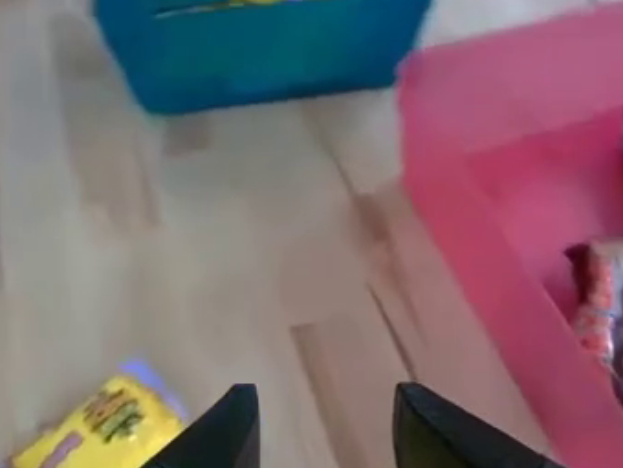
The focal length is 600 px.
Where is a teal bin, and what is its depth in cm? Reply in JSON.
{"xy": [207, 57], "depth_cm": 32.6}
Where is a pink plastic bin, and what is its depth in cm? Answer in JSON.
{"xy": [526, 178], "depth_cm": 31.9}
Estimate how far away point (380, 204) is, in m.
0.318
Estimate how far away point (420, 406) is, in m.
0.097
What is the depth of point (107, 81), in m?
0.380
